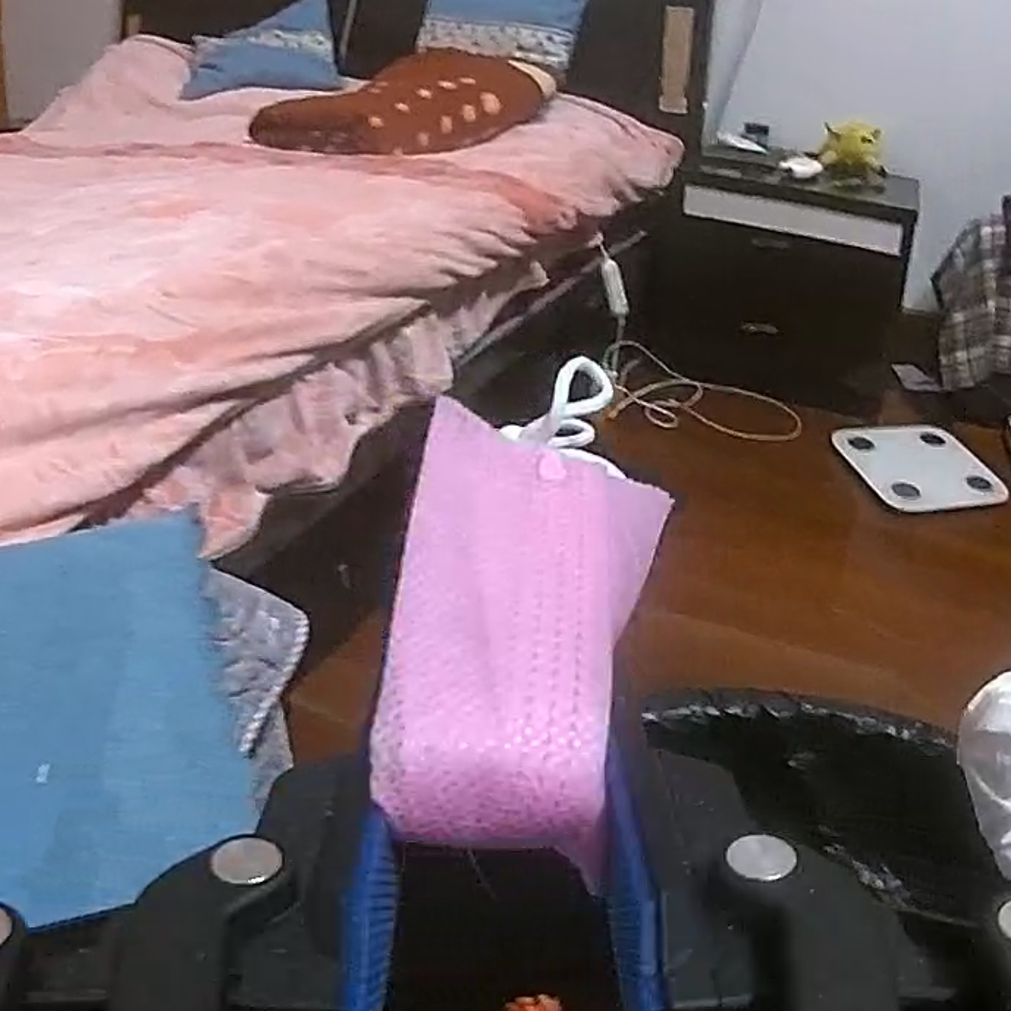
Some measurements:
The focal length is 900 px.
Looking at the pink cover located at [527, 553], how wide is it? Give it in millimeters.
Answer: 28 millimeters.
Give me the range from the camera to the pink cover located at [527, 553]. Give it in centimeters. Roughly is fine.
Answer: 12 centimeters.
